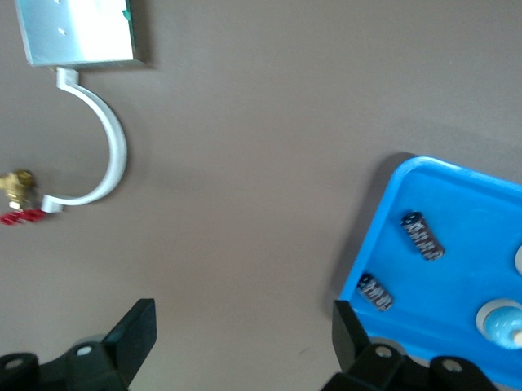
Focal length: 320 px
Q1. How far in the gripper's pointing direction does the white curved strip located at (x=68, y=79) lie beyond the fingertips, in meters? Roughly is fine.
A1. 0.25 meters

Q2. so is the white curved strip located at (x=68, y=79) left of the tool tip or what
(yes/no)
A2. yes

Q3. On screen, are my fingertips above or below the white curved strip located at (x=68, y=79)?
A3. below

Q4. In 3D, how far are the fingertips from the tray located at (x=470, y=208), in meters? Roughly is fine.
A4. 0.38 meters

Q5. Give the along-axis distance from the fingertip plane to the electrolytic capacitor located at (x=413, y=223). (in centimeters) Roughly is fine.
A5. 23 centimeters

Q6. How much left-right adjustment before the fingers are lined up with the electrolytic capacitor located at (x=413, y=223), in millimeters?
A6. right: 197 millimeters

